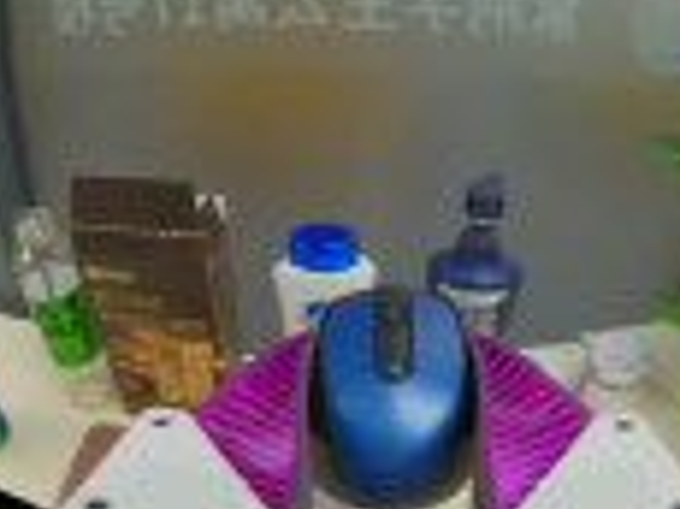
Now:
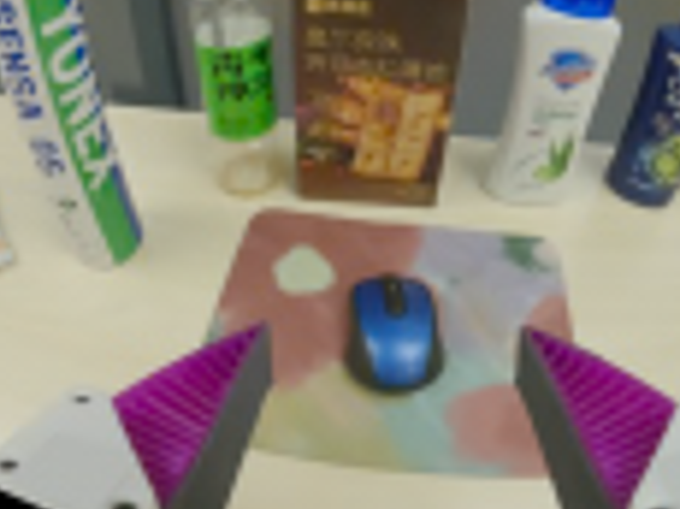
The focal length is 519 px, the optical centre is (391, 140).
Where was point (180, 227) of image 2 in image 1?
[37, 430]
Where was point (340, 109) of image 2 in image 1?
[134, 352]
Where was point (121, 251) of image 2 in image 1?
out of view
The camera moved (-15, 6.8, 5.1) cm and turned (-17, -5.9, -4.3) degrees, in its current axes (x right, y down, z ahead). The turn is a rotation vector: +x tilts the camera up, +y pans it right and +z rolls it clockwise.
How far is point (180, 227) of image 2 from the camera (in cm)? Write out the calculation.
Match in image 1: (37, 430)
Lens distortion: too large to triangulate
Depth: about 40.7 cm
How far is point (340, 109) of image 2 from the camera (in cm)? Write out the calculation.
Match in image 1: (134, 352)
Lens distortion: too large to triangulate
Depth: about 38.7 cm
